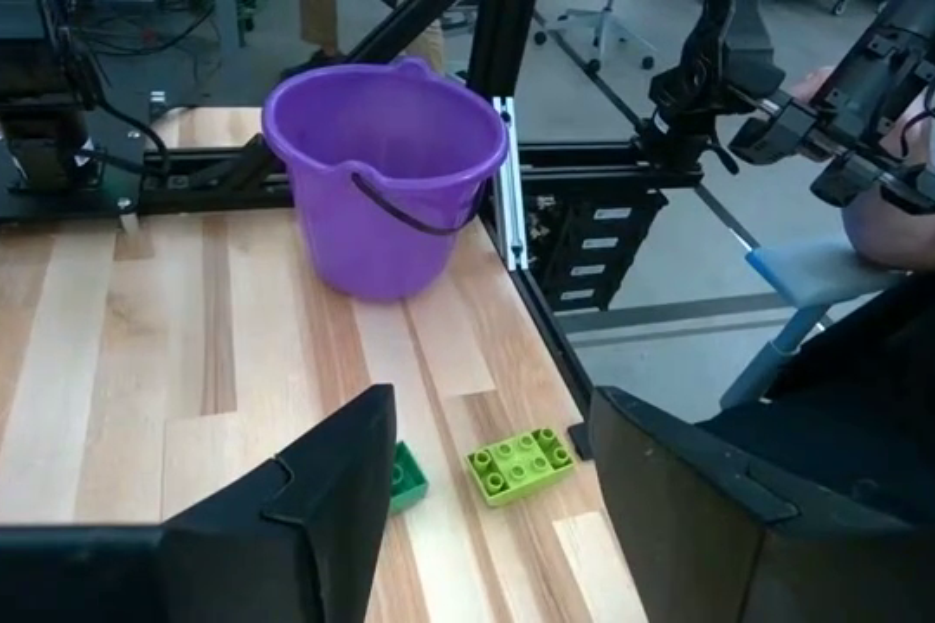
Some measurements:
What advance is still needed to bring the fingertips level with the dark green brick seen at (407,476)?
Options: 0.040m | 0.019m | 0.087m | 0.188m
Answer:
0.188m
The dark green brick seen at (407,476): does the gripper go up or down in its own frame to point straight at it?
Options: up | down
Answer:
down
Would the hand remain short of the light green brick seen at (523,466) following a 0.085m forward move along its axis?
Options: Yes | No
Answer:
Yes
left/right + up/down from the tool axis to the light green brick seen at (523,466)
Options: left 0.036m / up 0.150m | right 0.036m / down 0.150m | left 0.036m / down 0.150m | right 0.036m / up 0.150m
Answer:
right 0.036m / down 0.150m
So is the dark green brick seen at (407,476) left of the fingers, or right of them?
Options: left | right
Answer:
left
